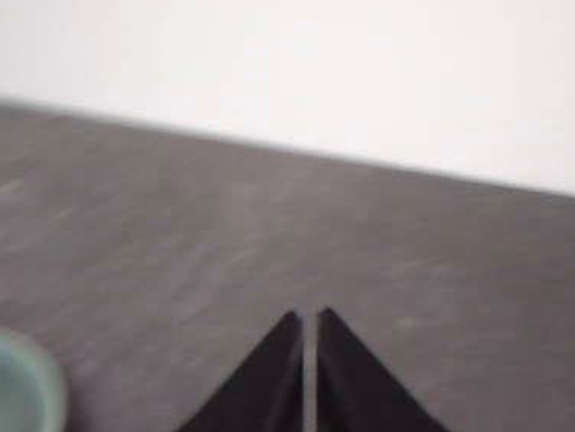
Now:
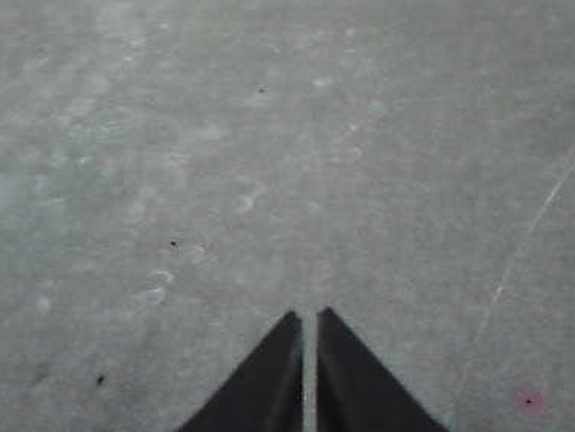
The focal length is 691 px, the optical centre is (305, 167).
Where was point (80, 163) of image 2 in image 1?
[194, 366]
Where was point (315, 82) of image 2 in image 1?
[407, 320]
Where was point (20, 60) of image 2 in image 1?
[155, 235]
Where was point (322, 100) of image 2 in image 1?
[411, 344]
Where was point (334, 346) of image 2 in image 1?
on the gripper
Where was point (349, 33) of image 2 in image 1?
[445, 269]
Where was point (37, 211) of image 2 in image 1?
[153, 412]
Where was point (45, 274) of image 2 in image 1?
out of view
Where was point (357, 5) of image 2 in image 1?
[455, 236]
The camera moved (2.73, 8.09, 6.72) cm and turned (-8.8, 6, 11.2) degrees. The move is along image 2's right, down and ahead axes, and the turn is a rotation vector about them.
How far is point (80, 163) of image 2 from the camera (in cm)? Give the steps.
Match in image 1: (194, 366)
Lens distortion: small
Corrected for the turn = (194, 366) rotated by (8.8, -6, -11.2) degrees = (154, 283)
Shift in y = 283 - 163 = 120 px
Pixels from centre = 283 - 167 = 116 px
Depth = (focal length · move down - pixels from centre · move ahead) / shift = (691 · 8.09 - 116 · 6.72) / 120 = (5590.19 - 779.52) / 120 = 4810.67 / 120 = 40.1 cm
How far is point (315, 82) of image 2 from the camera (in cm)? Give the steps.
Match in image 1: (407, 320)
Lens distortion: small
Corrected for the turn = (407, 320) rotated by (8.8, -6, -11.2) degrees = (350, 196)
Shift in y = 196 - 82 = 114 px
Pixels from centre = 196 - 167 = 29 px
Depth = (focal length · move down - pixels from centre · move ahead) / shift = (691 · 8.09 - 29 · 6.72) / 114 = (5590.19 - 194.88) / 114 = 5395.31 / 114 = 47.3 cm
